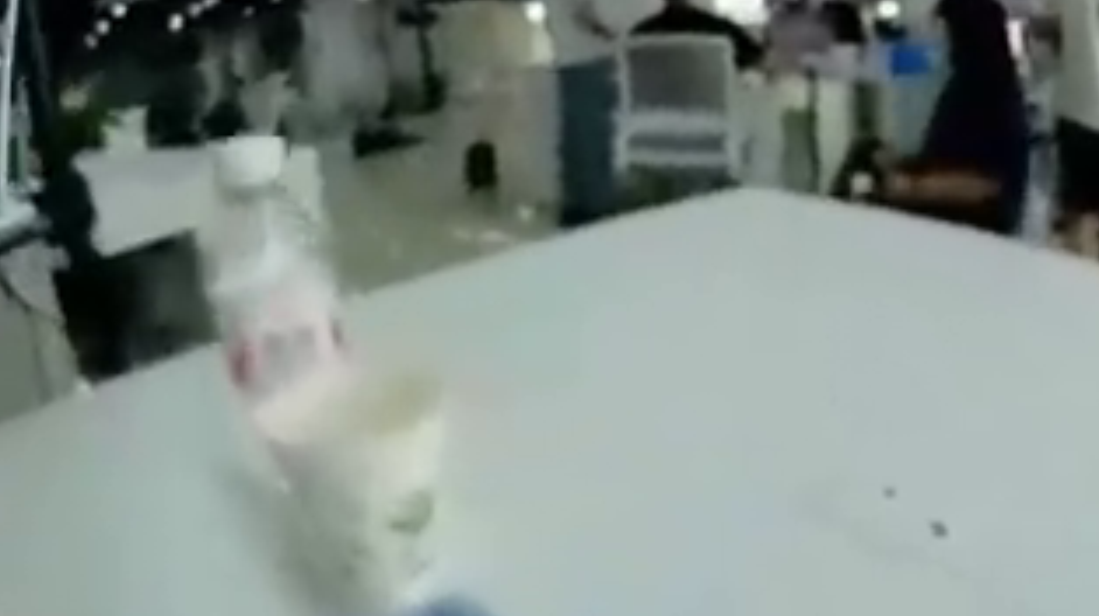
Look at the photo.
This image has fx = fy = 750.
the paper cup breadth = 5.4 cm
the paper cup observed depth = 25.6 cm
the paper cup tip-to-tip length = 8.5 cm
